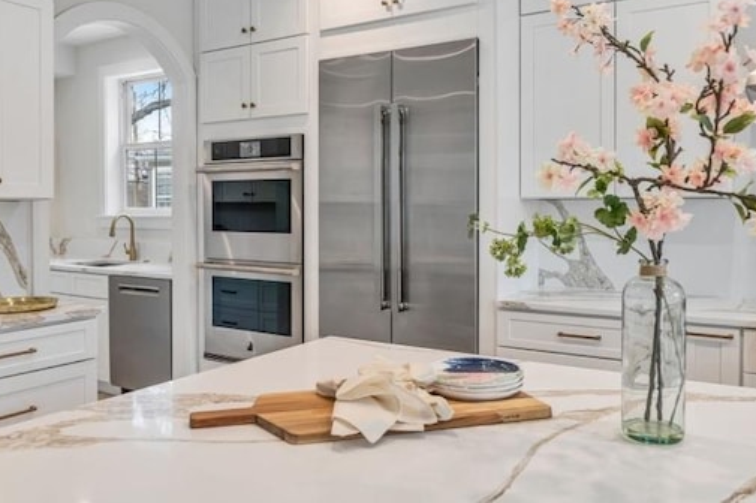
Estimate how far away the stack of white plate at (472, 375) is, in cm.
145.2
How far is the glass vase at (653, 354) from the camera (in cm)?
120.3
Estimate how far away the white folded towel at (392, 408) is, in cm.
128.8
